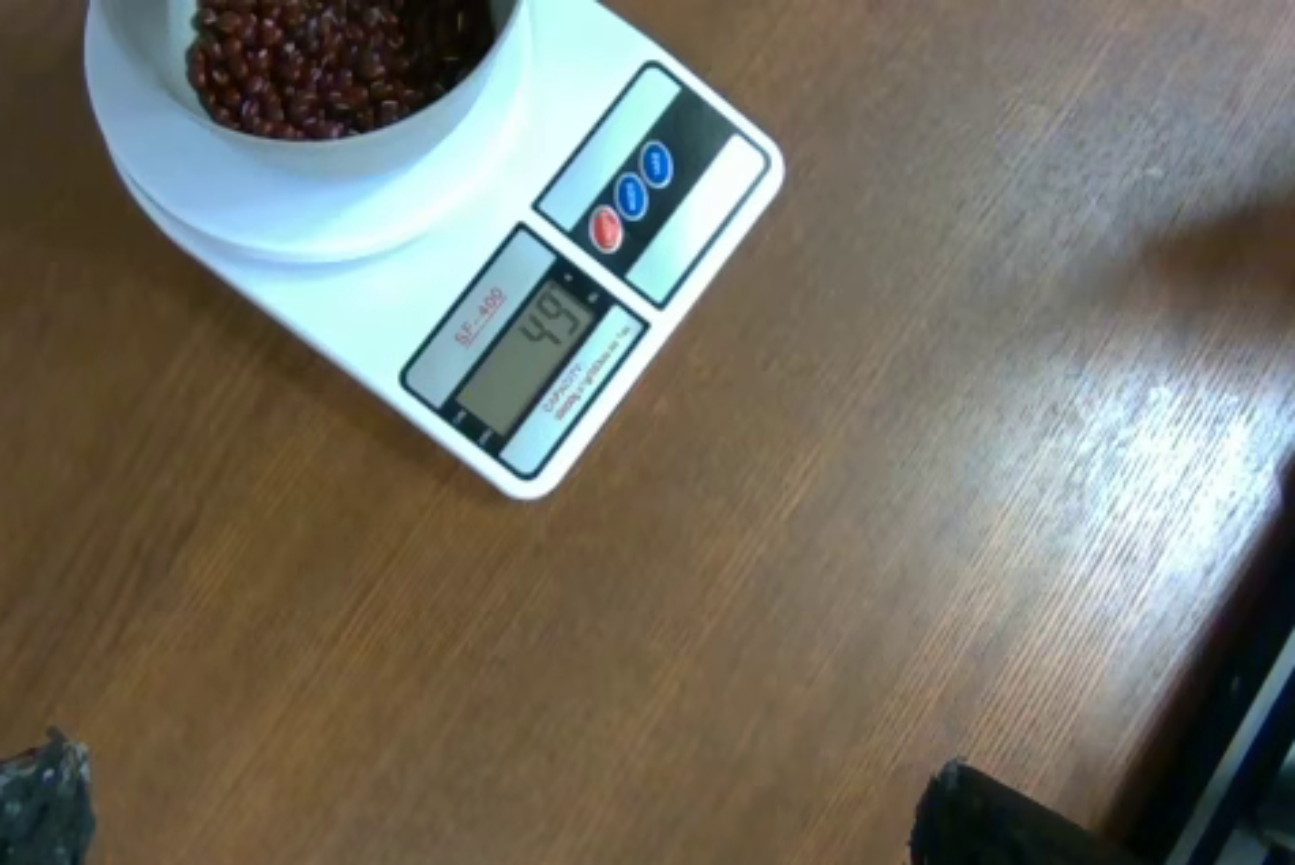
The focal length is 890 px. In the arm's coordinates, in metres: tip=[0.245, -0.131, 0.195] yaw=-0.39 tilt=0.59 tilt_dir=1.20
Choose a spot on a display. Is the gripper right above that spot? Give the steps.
Display: pixel (530, 347)
Where the gripper would land: (523, 673)
Offset right in the image ≈ 0.002 m
Offset up in the image ≈ 0.107 m
Image right, in the arm's axes = (cos(yaw), sin(yaw)) = (cos(-0.39), sin(-0.39)) = (0.925, -0.380)
Image up, in the arm's axes = (-sin(yaw), cos(yaw)) = (0.380, 0.925)
Move = offset right × image right + offset up × image up = 0.002 × (0.925, -0.380) + 0.107 × (0.380, 0.925) = (0.043, 0.098) m
Goal = tip + move = (0.245, -0.131) + (0.043, 0.098) = (0.288, -0.033) m
Length of the move = √(0.043² + 0.098²) = 0.107 m
Lined up (within 0.02 m)? 0.107 ≥ 0.02, so no
